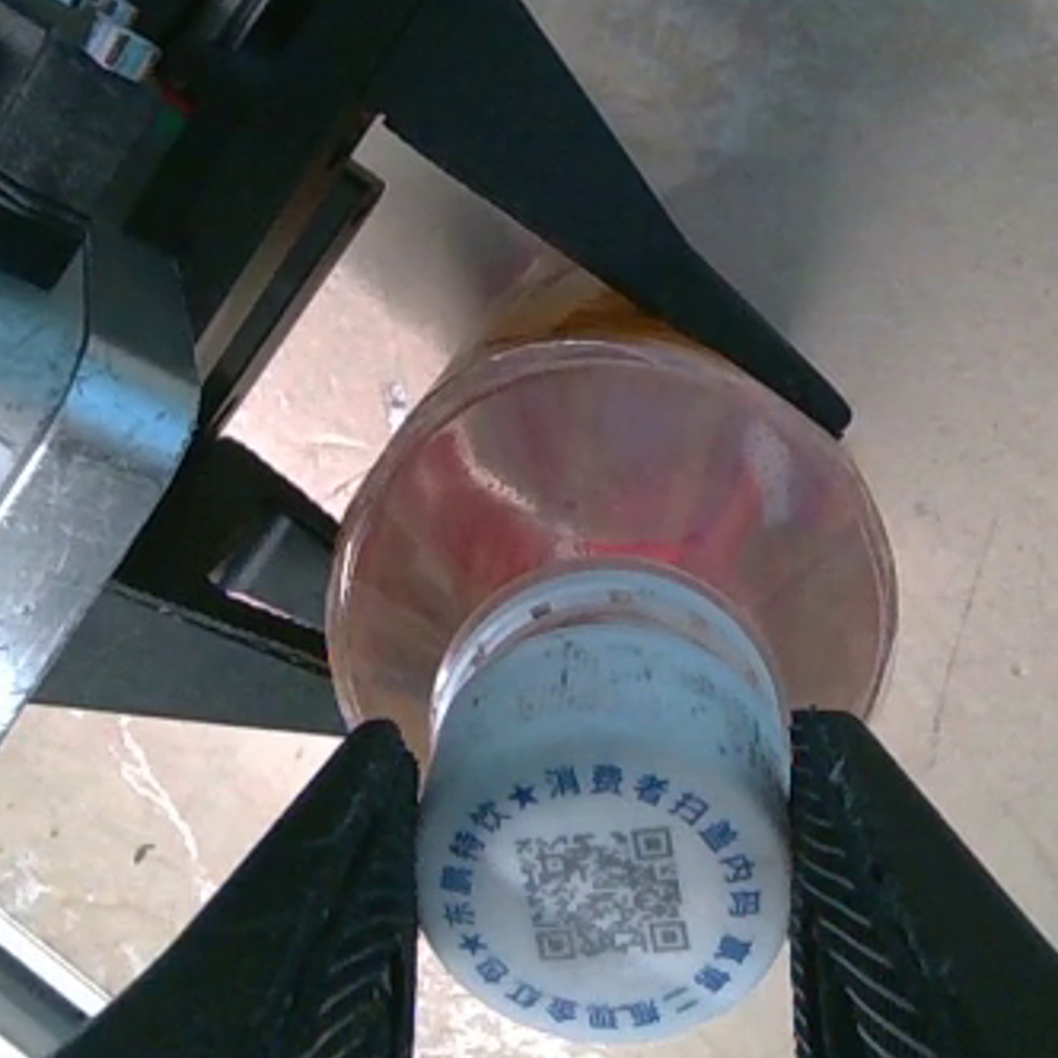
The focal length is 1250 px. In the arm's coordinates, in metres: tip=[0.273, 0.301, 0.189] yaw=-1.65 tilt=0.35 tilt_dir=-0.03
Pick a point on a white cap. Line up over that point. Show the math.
White cap: at (607, 871)
Spot straight below the gripper: (609, 778)
Error right in the image: about 0.000 m
Error up in the image: about -0.004 m
Image right, in the arm's axes = (cos(yaw), sin(yaw)) = (cos(-1.65), sin(-1.65)) = (-0.079, -0.997)
Image up, in the arm's axes = (-sin(yaw), cos(yaw)) = (0.997, -0.079)
Move = error right * image right + error up * image up = 0.000 * (-0.079, -0.997) + (-0.004) * (0.997, -0.079) = (-0.004, 0.000) m
New position = tip + move = (0.273, 0.301) + (-0.004, 0.000) = (0.269, 0.301) m
Length of the move = sqrt((-0.004)^2 + 0.000^2) = 0.004 m
Lined up before the move (within 0.02 m)? 0.004 < 0.02, so yes
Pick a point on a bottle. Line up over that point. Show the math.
Bottle: at (623, 505)
Spot straight below the gripper: (609, 778)
Error right in the image: about 0.001 m
Error up in the image: about 0.011 m
Image right, in the arm's axes = (cos(yaw), sin(yaw)) = (cos(-1.65), sin(-1.65)) = (-0.079, -0.997)
Image up, in the arm's axes = (-sin(yaw), cos(yaw)) = (0.997, -0.079)
Move = error right * image right + error up * image up = 0.001 * (-0.079, -0.997) + 0.011 * (0.997, -0.079) = (0.011, -0.002) m
New position = tip + move = (0.273, 0.301) + (0.011, -0.002) = (0.284, 0.299) m
Length of the move = sqrt(0.011^2 + (-0.002)^2) = 0.011 m
Lined up before the move (within 0.02 m)? 0.011 < 0.02, so yes
